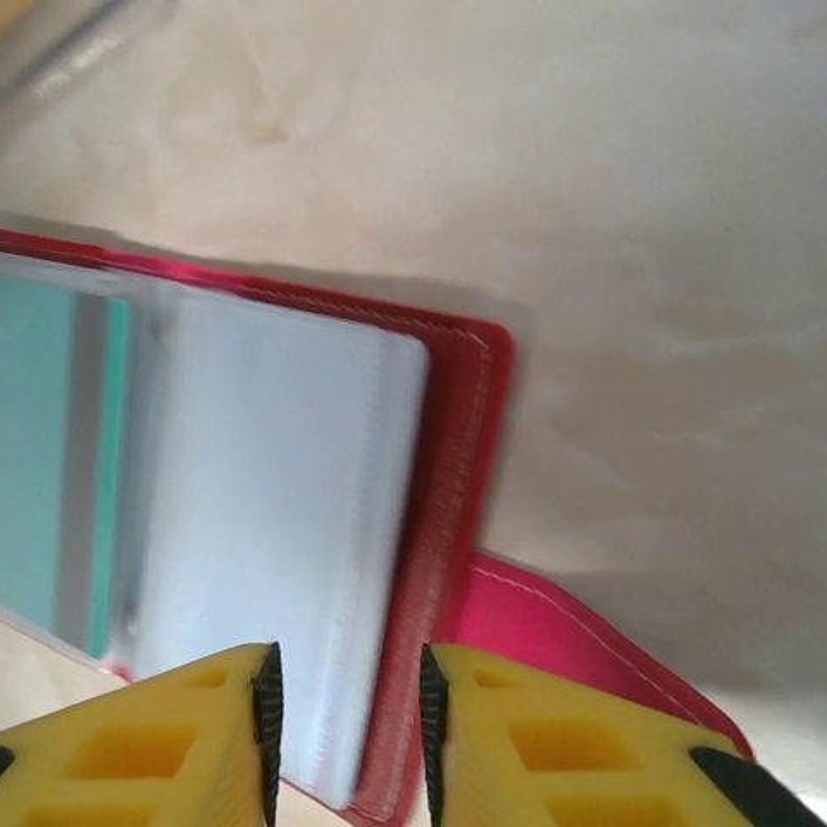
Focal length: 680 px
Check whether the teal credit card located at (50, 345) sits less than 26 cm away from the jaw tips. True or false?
True.

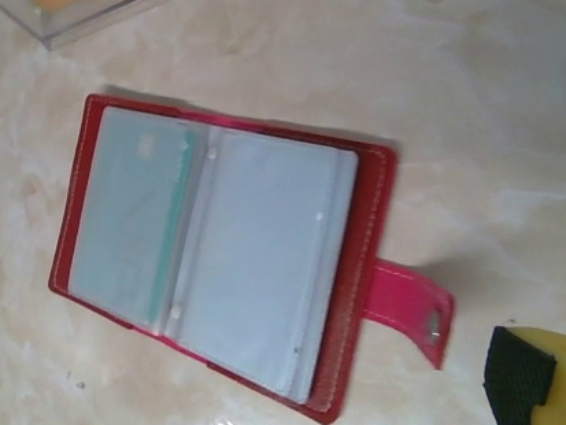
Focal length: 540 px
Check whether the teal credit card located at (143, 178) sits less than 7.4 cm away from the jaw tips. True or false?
False.

